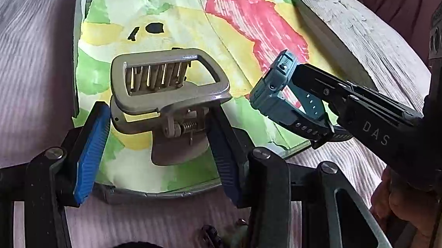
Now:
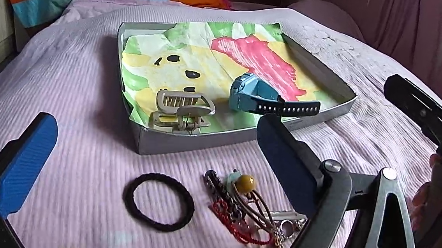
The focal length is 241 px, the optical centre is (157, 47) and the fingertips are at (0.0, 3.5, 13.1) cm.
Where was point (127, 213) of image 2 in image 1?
out of view
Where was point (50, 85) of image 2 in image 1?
out of view
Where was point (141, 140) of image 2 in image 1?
[109, 197]
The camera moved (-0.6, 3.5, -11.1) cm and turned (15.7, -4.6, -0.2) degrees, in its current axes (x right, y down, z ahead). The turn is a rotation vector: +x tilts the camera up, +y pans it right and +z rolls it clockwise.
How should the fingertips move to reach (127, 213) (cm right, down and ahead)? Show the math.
Same point in image 1: out of view, so can't triangulate
Depth ≈ 14.6 cm
Right of the camera ≈ -2.2 cm
Down from the camera ≈ 12.3 cm
From the fingertips = (right, down, depth) − fingertips = (-2.2, 12.3, 14.6) − (0.0, 3.5, 13.1) = (-2.2, 8.8, 1.5) cm
Would closing now pinch that exact spot? no
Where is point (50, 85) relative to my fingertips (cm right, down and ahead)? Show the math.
Same point in image 1: out of view, so can't triangulate
Depth ≈ 25.3 cm
Right of the camera ≈ -12.3 cm
Down from the camera ≈ 4.3 cm
From the fingertips = (right, down, depth) − fingertips = (-12.3, 4.3, 25.3) − (0.0, 3.5, 13.1) = (-12.3, 0.8, 12.2) cm
Would closing now pinch that exact spot? no
